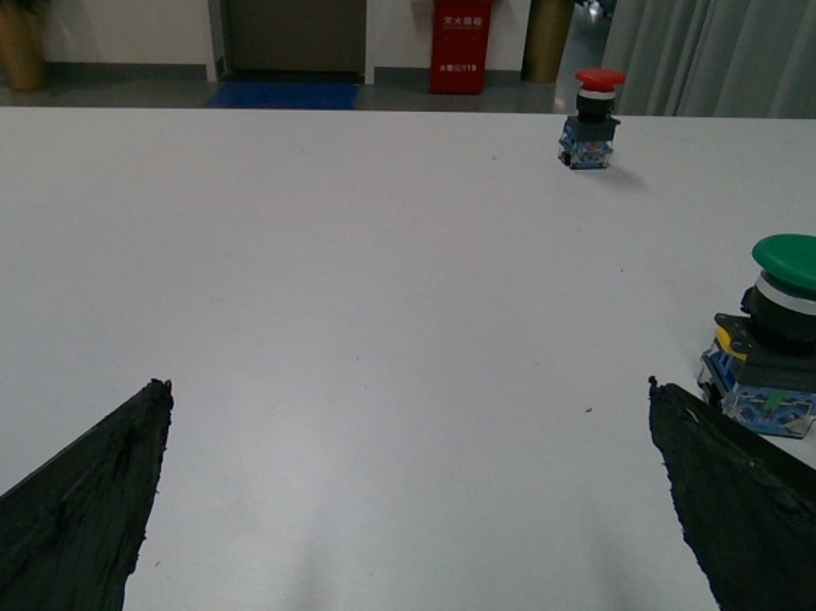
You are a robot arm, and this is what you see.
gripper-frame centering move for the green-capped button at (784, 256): Right: 14 cm; down: 3 cm
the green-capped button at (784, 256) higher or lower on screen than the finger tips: Higher
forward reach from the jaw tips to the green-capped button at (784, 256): 10 cm
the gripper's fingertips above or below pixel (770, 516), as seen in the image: Above
